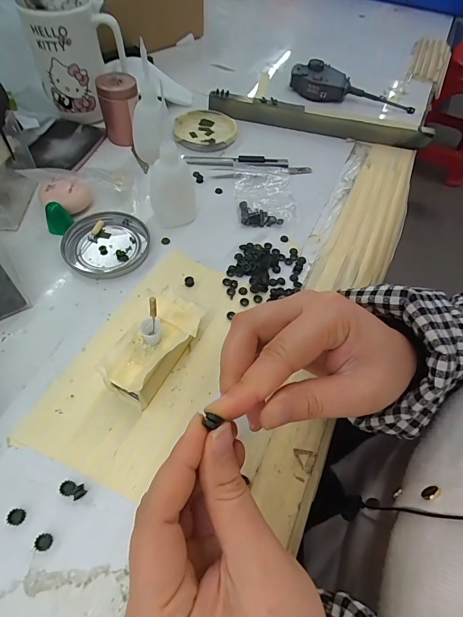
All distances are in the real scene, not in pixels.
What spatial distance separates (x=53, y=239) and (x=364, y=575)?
38.6cm

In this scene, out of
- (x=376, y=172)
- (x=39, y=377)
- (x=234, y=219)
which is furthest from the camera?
(x=376, y=172)

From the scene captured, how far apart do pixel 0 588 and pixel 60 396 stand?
0.360 feet

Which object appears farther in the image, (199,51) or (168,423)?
(199,51)

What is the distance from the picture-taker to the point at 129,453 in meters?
0.230

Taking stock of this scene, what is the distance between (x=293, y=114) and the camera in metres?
0.449

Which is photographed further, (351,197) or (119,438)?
(351,197)

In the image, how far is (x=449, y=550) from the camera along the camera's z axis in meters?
0.170

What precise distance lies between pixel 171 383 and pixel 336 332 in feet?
0.461

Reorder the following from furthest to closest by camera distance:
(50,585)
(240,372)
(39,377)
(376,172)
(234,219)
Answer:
1. (376,172)
2. (234,219)
3. (39,377)
4. (50,585)
5. (240,372)

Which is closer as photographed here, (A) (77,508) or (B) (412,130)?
(A) (77,508)

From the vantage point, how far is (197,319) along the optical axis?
0.251m

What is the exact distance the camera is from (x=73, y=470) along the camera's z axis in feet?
0.730

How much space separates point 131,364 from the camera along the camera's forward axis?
23.1cm

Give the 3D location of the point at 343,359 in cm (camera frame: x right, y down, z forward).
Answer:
(6.0, 2.7, 17.9)

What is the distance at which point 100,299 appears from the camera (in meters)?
0.296

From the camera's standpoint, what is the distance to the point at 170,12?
1.794ft

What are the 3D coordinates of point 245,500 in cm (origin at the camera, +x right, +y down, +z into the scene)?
(0.6, 8.1, 14.3)

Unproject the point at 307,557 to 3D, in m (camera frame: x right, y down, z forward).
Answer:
(0.070, 0.230, 0.312)

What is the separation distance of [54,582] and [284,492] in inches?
5.65

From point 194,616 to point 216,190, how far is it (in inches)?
14.14

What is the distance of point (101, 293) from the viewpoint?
299 mm

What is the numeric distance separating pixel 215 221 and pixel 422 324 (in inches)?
8.98
